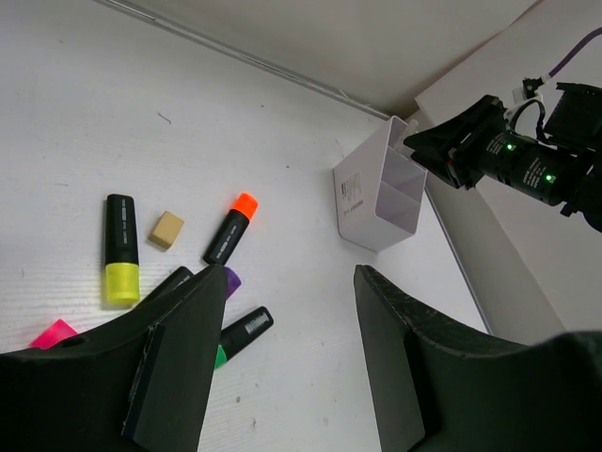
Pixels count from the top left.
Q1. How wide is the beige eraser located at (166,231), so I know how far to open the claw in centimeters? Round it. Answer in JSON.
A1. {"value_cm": 2}

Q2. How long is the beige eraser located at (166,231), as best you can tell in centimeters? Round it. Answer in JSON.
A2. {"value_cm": 3}

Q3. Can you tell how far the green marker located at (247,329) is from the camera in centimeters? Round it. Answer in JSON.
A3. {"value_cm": 37}

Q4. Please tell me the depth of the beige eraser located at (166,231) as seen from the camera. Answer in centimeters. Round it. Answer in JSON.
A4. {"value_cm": 36}

